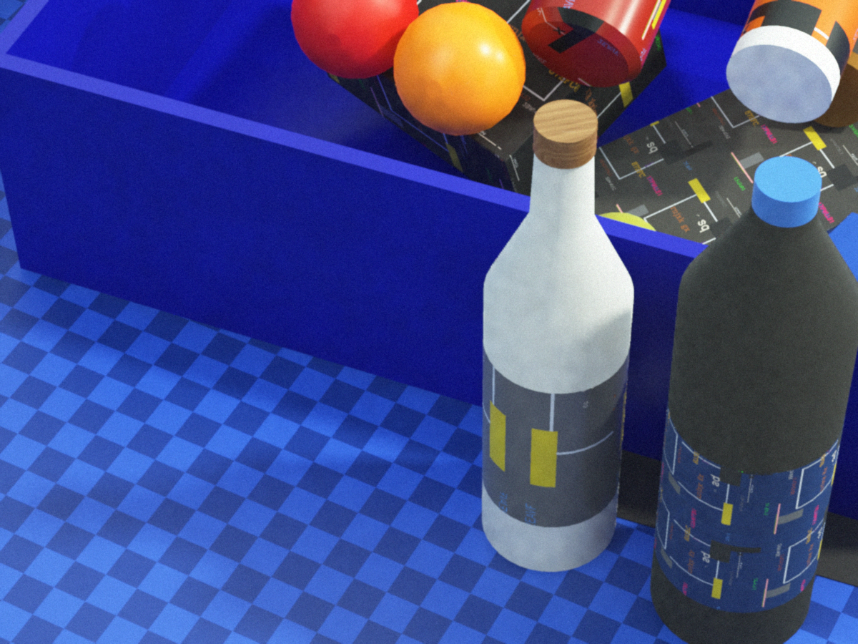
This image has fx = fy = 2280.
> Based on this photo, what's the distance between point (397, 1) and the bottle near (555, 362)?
It's about 31 cm.
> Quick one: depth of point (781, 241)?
104 cm or so.
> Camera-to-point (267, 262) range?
133 cm, roughly.
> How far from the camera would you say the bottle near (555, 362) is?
Its depth is about 114 cm.
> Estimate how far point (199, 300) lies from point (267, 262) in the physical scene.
It's about 7 cm.
